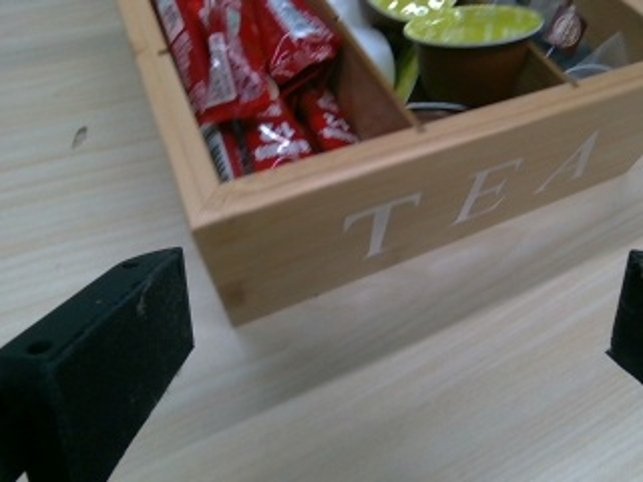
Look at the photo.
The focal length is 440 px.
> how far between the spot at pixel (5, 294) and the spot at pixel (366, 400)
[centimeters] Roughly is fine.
approximately 15 centimeters
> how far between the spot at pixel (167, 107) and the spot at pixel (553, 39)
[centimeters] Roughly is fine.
approximately 19 centimeters
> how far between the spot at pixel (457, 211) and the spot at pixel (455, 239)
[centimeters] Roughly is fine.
approximately 3 centimeters
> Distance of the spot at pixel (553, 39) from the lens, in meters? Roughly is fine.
approximately 0.21 meters
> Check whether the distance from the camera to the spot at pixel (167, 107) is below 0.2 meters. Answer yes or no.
yes
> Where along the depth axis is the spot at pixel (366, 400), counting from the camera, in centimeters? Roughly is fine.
approximately 17 centimeters
